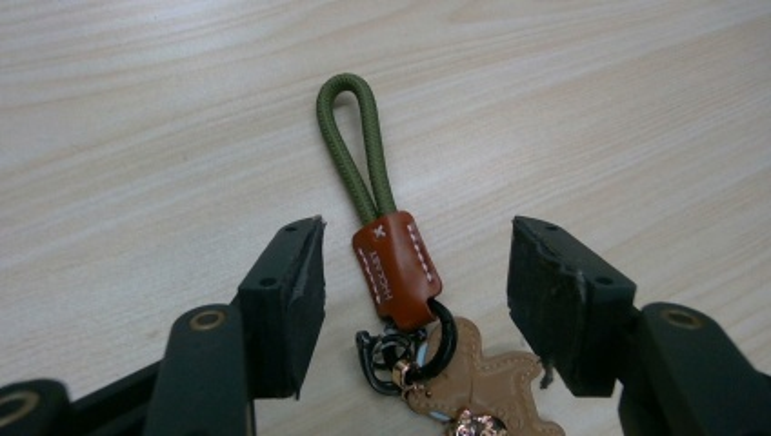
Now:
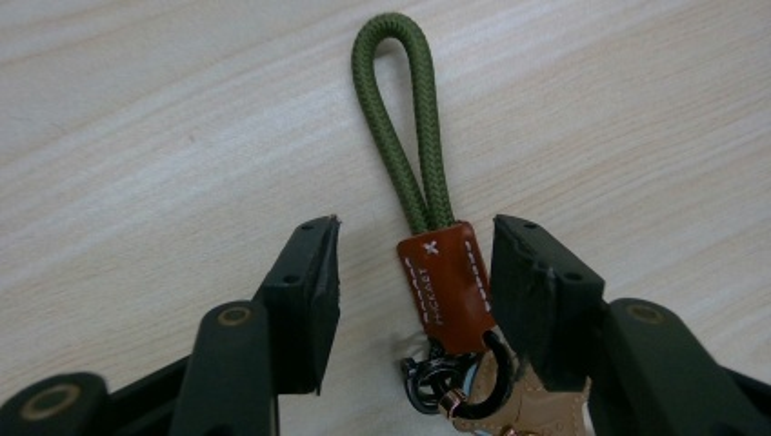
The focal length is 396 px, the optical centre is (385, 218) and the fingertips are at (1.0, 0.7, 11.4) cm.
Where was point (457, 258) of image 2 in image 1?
[401, 239]
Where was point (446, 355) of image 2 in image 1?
[397, 328]
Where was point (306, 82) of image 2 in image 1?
[277, 122]
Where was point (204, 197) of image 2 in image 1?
[186, 202]
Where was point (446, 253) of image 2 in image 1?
[391, 234]
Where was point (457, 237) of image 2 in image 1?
[399, 220]
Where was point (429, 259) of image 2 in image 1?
[378, 241]
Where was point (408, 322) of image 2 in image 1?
[364, 309]
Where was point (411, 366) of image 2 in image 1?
[366, 337]
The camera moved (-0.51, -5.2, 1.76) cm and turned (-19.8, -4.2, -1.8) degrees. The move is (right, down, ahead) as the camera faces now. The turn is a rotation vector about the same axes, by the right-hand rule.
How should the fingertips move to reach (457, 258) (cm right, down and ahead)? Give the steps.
Match in image 1: (401, 239)
Lens distortion: small
Corrected for the turn = (401, 239) rotated by (19.8, 4.2, 1.8) degrees = (433, 99)
Parallax in y = 99 - 258 = -159 px
Pixels from centre = 99 - 218 = -119 px
Depth = (focal length * move down - pixels from centre * move ahead) / parallax = (396 * (-5.2) - (-119) * 1.76) / (-159) = (-2059.2 - (-209.44)) / (-159) = -1849.76 / (-159) = 11.6 cm
Right of the camera = (x - centre x) * depth / focal length = (457 - 385) * 11.6 / 396 = 2.1 cm
Down from the camera = (y - centre y) * depth / focal length = (258 - 218) * 11.6 / 396 = 1.2 cm
Offset = (right, down, depth) - fingertips = (2.1, 1.2, 11.6) - (1.0, 0.7, 11.4) = (1.1, 0.5, 0.2) cm
Would closing now pinch that exact spot? yes
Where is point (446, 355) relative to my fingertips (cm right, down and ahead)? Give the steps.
Match in image 1: (397, 328)
Lens distortion: small
Corrected for the turn = (397, 328) rotated by (19.8, 4.2, 1.8) degrees = (424, 189)
Parallax in y = 189 - 355 = -166 px
Pixels from centre = 189 - 218 = -29 px
Depth = (focal length * move down - pixels from centre * move ahead) / parallax = (396 * (-5.2) - (-29) * 1.76) / (-166) = (-2059.2 - (-51.04)) / (-166) = -2008.16 / (-166) = 12.1 cm
Right of the camera = (x - centre x) * depth / focal length = (446 - 385) * 12.1 / 396 = 1.9 cm
Down from the camera = (y - centre y) * depth / focal length = (355 - 218) * 12.1 / 396 = 4.2 cm
Offset = (right, down, depth) - fingertips = (1.9, 4.2, 12.1) - (1.0, 0.7, 11.4) = (0.9, 3.5, 0.7) cm
Would closing now pinch that exact spot? no
